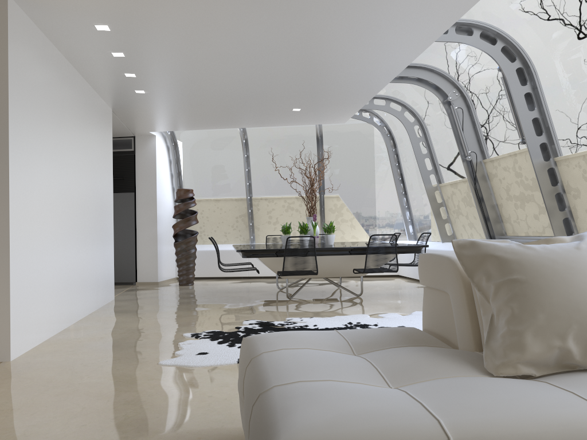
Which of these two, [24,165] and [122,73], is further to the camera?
[122,73]

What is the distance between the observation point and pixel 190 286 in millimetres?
9441

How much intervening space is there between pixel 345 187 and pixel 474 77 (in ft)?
14.2

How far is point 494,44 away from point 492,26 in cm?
24

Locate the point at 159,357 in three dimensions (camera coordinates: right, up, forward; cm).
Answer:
(-105, -108, 398)

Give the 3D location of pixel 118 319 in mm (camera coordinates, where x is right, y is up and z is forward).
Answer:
(-2017, -1145, 5854)

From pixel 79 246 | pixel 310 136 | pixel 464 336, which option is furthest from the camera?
pixel 310 136

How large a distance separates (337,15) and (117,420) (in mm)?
3714

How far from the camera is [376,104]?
919 centimetres

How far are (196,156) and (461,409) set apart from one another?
9.95 meters

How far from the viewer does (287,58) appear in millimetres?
5677

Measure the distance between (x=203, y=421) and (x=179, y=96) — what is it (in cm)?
543

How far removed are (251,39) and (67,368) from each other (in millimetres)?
3438

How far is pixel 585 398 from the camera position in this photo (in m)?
1.42

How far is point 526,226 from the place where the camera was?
262 inches

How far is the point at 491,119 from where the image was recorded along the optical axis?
678 cm

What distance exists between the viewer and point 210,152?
1076 centimetres

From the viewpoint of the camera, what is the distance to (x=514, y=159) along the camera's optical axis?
6.44 m

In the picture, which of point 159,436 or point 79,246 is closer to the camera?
point 159,436

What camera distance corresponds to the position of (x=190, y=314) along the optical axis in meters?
6.08

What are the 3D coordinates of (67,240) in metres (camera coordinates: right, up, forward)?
(-2.43, -0.22, 5.46)

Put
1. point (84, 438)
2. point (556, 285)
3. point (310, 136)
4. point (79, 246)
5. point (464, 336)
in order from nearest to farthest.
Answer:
point (556, 285) → point (464, 336) → point (84, 438) → point (79, 246) → point (310, 136)

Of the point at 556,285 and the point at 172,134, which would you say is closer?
the point at 556,285
